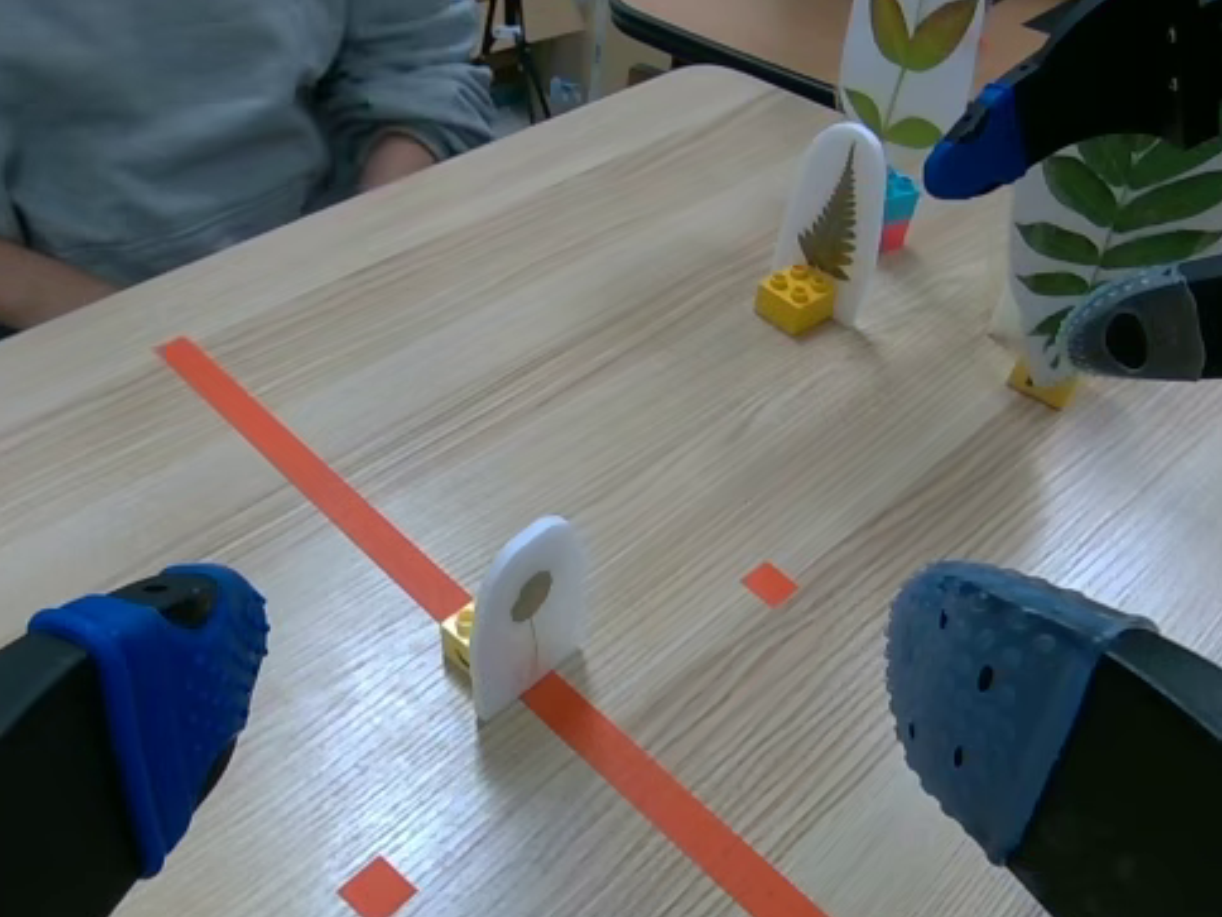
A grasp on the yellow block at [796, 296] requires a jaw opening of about 1.6 inches.
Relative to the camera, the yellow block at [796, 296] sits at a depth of 22.1 inches.
